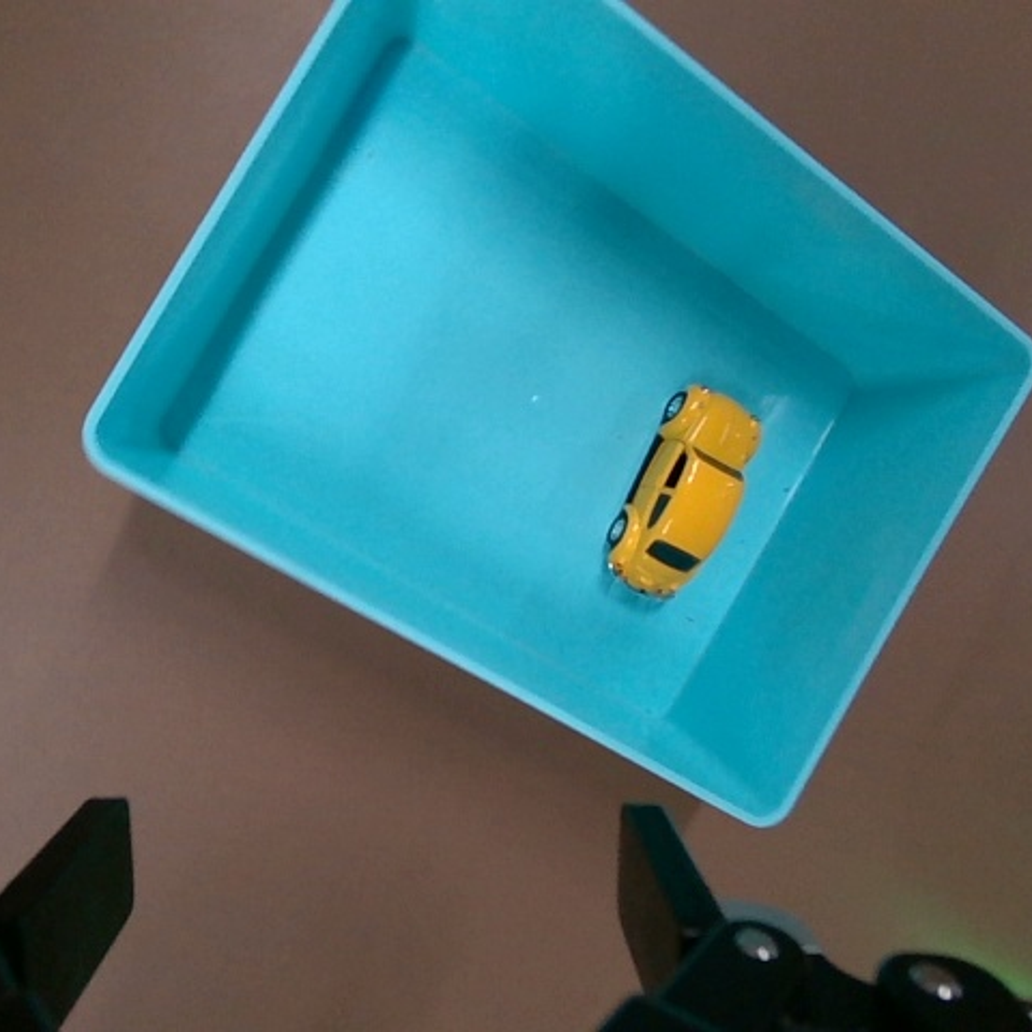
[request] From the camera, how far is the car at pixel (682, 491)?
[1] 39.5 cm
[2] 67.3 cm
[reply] [1]
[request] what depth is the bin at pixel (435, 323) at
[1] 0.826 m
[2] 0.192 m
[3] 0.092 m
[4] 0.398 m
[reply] [4]
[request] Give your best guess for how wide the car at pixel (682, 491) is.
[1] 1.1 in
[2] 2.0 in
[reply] [2]
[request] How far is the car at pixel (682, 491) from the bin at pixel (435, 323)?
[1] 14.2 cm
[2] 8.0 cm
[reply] [1]
